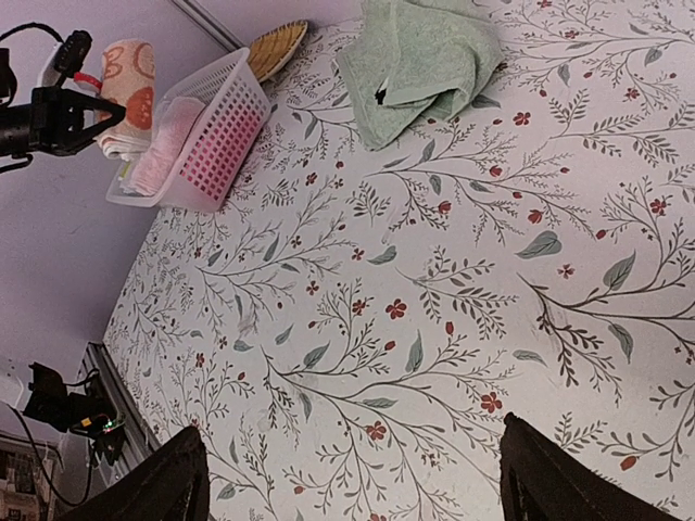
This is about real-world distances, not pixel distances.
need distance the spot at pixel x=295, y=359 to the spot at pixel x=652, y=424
0.286 meters
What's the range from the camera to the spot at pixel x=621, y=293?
0.195 meters
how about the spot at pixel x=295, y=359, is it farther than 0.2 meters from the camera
Yes
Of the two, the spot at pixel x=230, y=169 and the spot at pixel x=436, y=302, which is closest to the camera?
The spot at pixel x=436, y=302
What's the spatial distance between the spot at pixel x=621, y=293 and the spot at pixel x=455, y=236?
0.135 meters
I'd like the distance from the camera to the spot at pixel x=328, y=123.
0.442 meters
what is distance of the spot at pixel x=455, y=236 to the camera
0.284 meters
